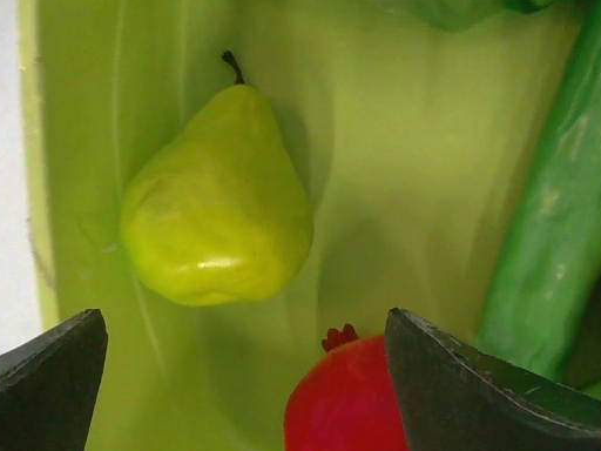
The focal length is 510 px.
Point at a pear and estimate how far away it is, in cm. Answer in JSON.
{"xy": [216, 208], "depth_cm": 17.3}
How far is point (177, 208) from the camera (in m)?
0.17
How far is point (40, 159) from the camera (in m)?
0.17
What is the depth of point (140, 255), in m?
0.18
